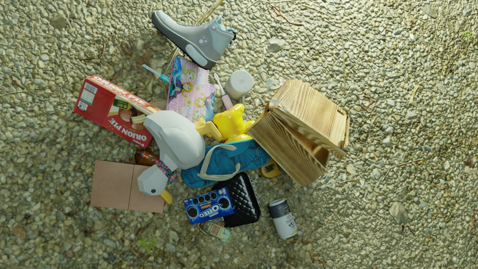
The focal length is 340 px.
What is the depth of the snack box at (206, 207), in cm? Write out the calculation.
Edges: (187, 214), (232, 200)
Actual span parallel to the image plane ≈ 14.3 cm
Span in pixels = sqrt((232 - 187)^2 + (214 - 200)^2) = 47 px
Distance = focal length * actual span / span in pixels = 340 * 14.3 / 47 = 103.4 cm
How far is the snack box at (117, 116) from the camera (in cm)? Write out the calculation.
Edges: (77, 96), (152, 136)
Actual span parallel to the image plane ≈ 24.6 cm
Span in pixels = sqrt((152 - 77)^2 + (136 - 96)^2) = 85 px
Distance = focal length * actual span / span in pixels = 340 * 24.6 / 85 = 98.4 cm
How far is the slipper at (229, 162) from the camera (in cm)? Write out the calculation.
Edges: (181, 177), (265, 150)
Actual span parallel to the image plane ≈ 26.0 cm
Span in pixels = sqrt((265 - 181)^2 + (177 - 150)^2) = 88 px
Distance = focal length * actual span / span in pixels = 340 * 26.0 / 88 = 100.5 cm
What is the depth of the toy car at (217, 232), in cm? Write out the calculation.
Edges: (198, 223), (230, 238)
Actual span parallel to the image plane ≈ 11.0 cm
Span in pixels = sqrt((230 - 198)^2 + (238 - 223)^2) = 35 px
Distance = focal length * actual span / span in pixels = 340 * 11.0 / 35 = 106.9 cm
